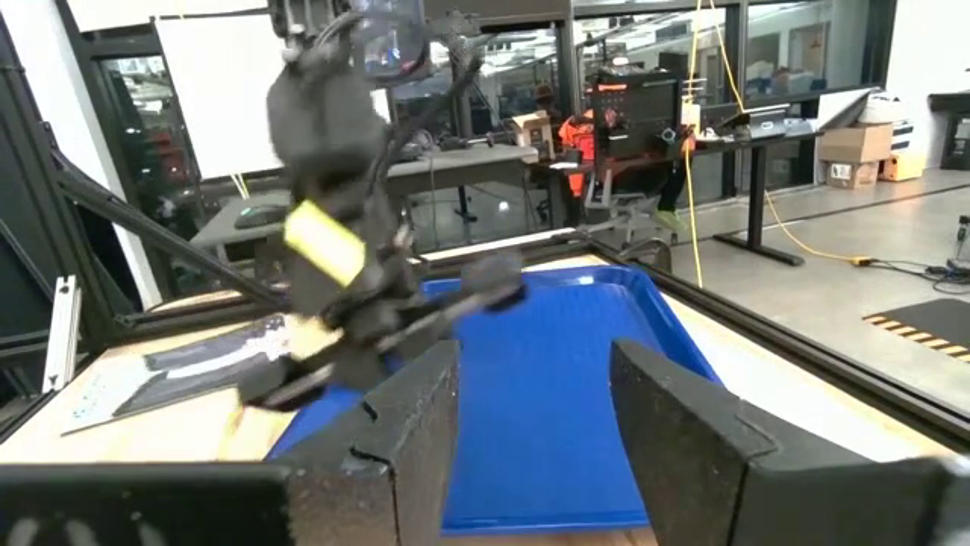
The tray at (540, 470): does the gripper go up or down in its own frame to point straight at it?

down

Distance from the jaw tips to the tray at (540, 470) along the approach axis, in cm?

17.9

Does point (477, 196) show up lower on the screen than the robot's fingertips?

no

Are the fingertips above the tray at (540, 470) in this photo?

yes

